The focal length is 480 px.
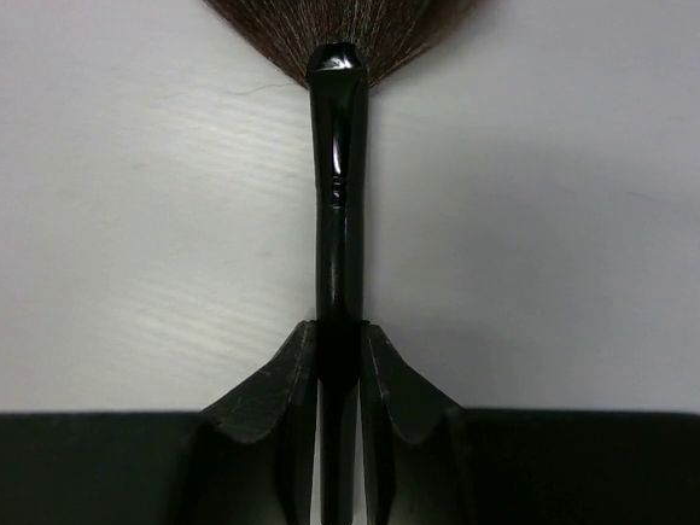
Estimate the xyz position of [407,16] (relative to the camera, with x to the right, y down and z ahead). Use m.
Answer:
(0.015, -0.066, 0.128)

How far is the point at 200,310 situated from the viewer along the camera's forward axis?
15.4 cm

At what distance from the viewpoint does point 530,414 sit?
0.033m

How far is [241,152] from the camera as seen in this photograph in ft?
0.481

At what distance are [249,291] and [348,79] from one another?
71 mm

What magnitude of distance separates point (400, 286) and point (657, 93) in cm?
9.2

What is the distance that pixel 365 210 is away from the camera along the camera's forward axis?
0.146m

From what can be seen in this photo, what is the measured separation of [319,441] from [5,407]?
11.3 cm

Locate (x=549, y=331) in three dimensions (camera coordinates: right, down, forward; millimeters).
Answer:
(62, 21, 147)

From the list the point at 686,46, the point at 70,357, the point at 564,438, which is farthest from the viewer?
the point at 70,357

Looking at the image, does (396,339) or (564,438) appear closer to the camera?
(564,438)

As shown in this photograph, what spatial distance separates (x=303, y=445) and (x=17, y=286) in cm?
12.2

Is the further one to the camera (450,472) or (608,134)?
(608,134)

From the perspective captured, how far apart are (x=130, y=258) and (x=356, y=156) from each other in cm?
8.1

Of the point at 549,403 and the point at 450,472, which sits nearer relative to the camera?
the point at 450,472

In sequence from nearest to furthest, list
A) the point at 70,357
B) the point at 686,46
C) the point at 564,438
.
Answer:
the point at 564,438
the point at 686,46
the point at 70,357

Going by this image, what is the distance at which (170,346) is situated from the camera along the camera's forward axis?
156mm

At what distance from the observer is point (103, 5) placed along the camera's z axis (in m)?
0.144

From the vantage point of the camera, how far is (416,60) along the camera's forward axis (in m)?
0.140

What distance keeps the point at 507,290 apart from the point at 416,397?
0.073 metres

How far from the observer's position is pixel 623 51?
5.34 inches

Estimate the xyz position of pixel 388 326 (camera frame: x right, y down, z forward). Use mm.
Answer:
(12, 20, 151)

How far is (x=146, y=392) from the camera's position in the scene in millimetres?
159
